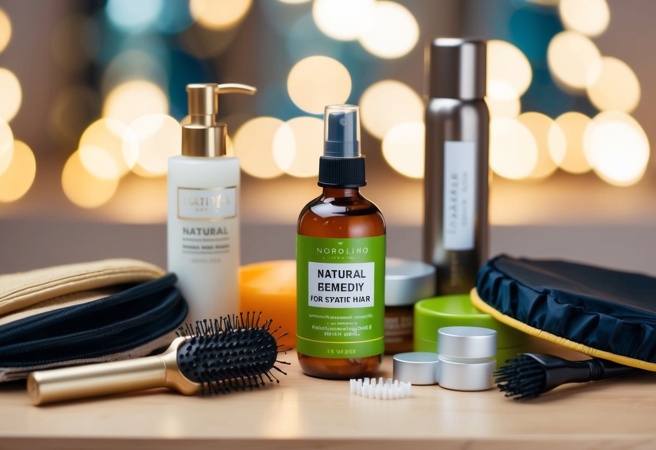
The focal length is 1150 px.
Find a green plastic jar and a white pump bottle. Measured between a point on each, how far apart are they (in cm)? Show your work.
Green plastic jar: pixel (462, 317), depth ≈ 64.8 cm
White pump bottle: pixel (206, 209), depth ≈ 66.7 cm
Gap across the image ≈ 15.9 cm
Depth gap = 66.7 - 64.8 = 1.9 cm
Straight-line distance = sqrt(gap across the image^2 + depth gap^2) = sqrt(15.9^2 + 1.9^2) = 16.0 cm
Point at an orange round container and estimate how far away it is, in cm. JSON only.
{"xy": [271, 295], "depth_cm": 68.9}
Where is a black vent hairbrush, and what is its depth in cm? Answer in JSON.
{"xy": [177, 365], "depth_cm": 59.0}
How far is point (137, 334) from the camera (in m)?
0.63
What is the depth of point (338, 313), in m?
0.62
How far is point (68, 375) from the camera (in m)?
0.57
